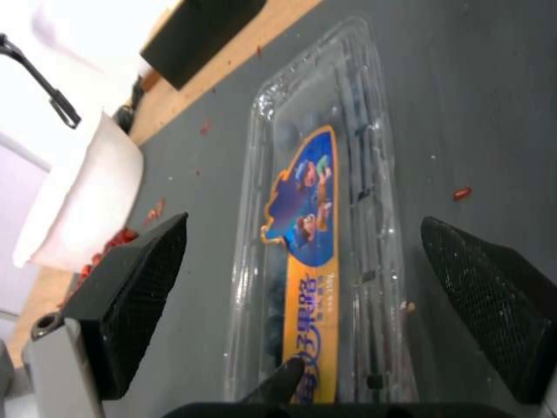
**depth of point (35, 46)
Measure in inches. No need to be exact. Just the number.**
28

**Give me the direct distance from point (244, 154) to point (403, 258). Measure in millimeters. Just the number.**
192

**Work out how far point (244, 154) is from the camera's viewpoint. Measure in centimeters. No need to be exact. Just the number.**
30

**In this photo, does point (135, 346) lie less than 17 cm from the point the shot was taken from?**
Yes

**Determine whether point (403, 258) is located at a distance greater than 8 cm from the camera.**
Yes

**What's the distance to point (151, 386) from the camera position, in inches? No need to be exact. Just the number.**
10

